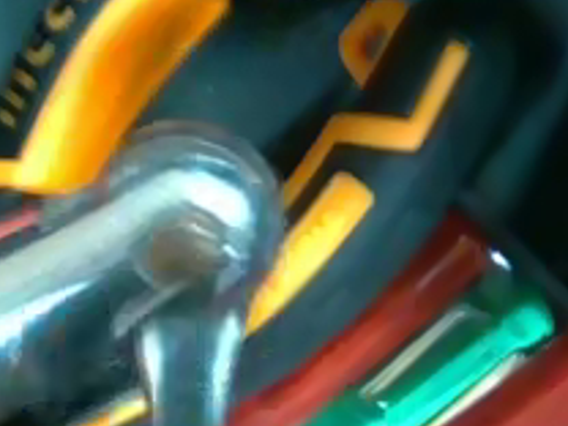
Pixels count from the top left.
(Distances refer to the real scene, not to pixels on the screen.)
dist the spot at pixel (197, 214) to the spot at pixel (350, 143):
0.9 in
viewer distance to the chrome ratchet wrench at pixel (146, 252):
3.4 in
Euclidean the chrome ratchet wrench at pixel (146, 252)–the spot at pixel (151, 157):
0.4 in
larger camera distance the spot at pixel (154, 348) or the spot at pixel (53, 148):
The spot at pixel (53, 148)
